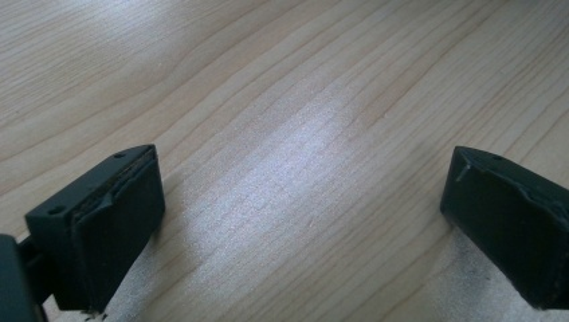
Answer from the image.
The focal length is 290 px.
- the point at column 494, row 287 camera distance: 0.089 m.
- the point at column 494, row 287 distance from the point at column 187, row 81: 0.129 m.
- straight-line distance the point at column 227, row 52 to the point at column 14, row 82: 0.085 m.
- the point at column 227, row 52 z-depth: 0.122 m.
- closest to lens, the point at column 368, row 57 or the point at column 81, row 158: The point at column 81, row 158.
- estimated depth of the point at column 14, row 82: 0.114 m.
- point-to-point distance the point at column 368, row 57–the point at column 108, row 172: 0.106 m.
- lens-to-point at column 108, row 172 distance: 0.069 m.
